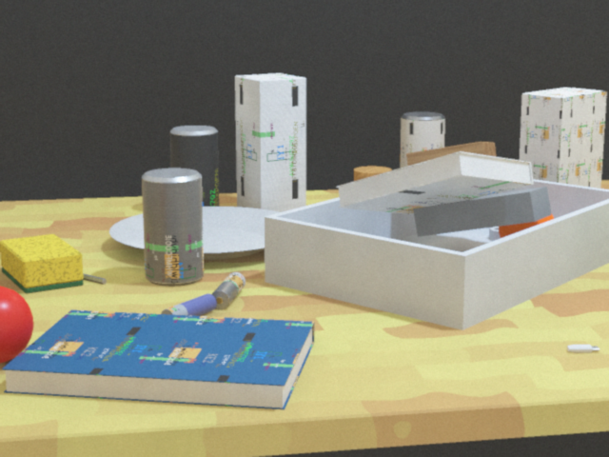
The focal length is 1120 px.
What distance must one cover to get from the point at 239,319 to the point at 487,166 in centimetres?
31.9

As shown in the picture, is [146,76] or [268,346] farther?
[146,76]

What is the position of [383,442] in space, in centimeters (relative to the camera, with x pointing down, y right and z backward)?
(17.2, 6.4, -90.0)

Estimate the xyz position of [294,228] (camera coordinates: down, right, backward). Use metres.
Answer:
(-0.001, -0.011, -1.212)

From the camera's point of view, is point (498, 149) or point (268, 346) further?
point (498, 149)

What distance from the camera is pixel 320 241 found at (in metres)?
1.191

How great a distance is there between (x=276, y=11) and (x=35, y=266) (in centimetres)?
72.9

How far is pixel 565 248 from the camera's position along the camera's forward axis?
4.061ft

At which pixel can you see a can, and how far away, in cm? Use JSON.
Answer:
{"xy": [172, 227], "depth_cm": 121.9}

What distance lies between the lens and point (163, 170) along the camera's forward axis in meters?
1.251

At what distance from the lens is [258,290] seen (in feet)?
4.011

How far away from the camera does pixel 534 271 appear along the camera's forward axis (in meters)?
1.189

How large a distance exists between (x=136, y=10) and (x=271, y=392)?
993 millimetres

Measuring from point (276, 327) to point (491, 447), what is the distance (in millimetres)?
1095

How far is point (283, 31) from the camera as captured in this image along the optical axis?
70.41 inches

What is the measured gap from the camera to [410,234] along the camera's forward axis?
57.09 inches

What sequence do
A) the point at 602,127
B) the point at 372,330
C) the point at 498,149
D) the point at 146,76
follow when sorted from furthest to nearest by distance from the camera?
1. the point at 498,149
2. the point at 146,76
3. the point at 602,127
4. the point at 372,330

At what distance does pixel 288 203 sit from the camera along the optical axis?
155.0 centimetres

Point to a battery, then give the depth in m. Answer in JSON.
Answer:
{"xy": [193, 307], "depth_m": 1.120}
